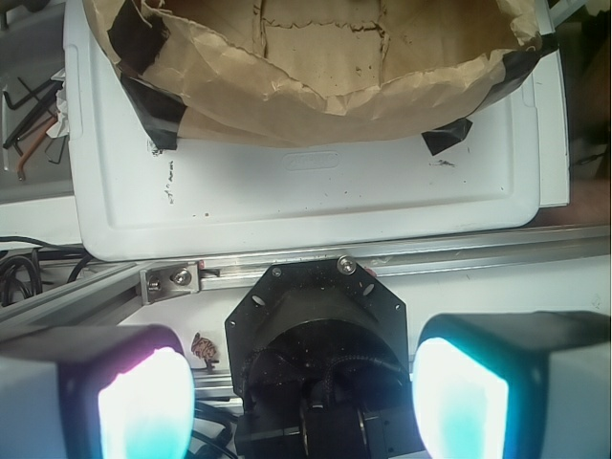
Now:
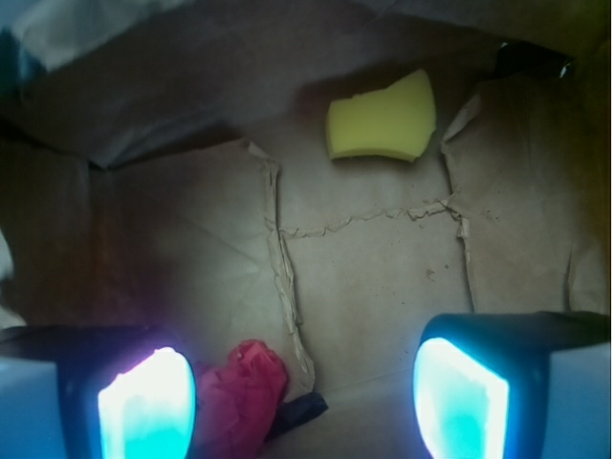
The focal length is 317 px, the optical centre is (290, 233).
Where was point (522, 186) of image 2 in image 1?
[431, 24]
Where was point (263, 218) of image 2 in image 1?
[252, 7]
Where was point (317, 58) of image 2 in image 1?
out of view
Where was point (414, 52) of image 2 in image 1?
out of view
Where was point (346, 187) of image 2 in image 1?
[312, 1]
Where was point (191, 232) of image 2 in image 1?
[201, 9]
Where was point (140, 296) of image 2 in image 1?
hidden
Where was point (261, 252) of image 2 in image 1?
[246, 30]
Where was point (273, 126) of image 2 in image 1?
out of view
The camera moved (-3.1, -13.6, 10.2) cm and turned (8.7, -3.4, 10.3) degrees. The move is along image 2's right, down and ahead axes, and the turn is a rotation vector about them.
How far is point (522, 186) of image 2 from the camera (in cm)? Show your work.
In image 1: (431, 24)
Lens distortion: too large to triangulate
Depth by eye ≈ 18.3 cm
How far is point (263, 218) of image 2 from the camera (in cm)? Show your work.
In image 1: (252, 7)
Lens distortion: too large to triangulate
Depth by eye ≈ 18.7 cm
